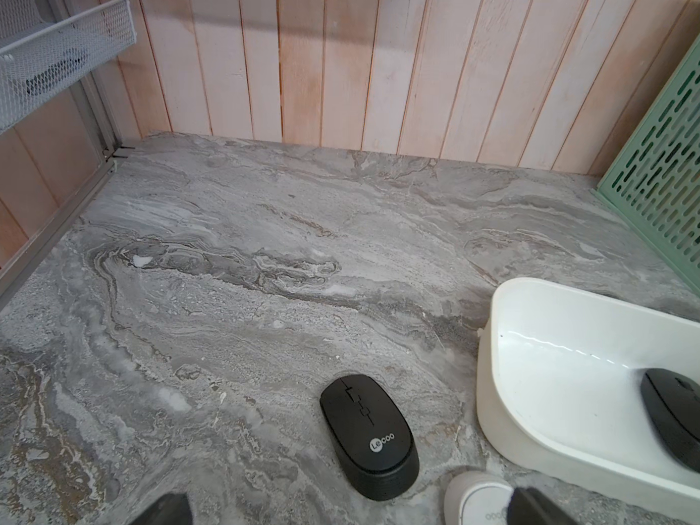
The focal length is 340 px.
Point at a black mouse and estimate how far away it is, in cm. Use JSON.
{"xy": [373, 438], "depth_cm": 24.6}
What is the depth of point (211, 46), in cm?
48.7
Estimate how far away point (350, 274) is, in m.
0.39
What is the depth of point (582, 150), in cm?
58.6
